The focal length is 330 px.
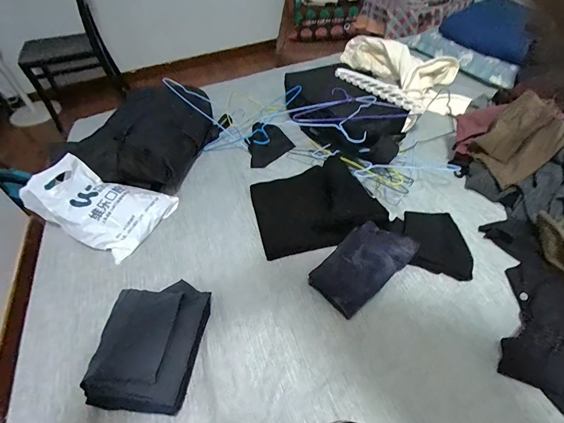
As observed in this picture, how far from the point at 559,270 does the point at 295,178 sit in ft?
2.143

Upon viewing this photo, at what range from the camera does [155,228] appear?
90.4cm

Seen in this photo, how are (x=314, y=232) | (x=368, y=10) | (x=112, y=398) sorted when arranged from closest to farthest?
(x=112, y=398)
(x=314, y=232)
(x=368, y=10)

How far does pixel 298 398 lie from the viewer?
0.588 m

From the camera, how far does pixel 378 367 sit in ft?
1.992

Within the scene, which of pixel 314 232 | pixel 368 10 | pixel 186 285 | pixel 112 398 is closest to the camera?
pixel 112 398

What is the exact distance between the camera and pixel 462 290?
0.682 meters

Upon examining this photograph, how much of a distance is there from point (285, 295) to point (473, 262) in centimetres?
42.1

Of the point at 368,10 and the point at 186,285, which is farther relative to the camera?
the point at 368,10

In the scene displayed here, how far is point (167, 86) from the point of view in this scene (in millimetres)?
1114

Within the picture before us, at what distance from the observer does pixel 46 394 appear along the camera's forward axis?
25.72 inches

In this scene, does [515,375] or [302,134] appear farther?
[302,134]

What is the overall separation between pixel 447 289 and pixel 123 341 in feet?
2.082

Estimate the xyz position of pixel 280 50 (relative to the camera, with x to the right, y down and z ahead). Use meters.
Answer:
(-0.006, -1.157, 2.404)

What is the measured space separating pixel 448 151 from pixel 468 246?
348 mm

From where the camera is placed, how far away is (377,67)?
1.378m

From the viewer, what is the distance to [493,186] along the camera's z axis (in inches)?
32.26

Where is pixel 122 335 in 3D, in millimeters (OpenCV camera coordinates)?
(-280, 219, 611)

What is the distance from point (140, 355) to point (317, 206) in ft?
1.644

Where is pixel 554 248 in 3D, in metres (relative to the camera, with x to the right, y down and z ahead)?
(0.574, 0.078, 0.666)

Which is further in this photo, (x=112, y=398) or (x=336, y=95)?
(x=336, y=95)

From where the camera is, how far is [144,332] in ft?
2.005

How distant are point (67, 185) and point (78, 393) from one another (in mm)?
510
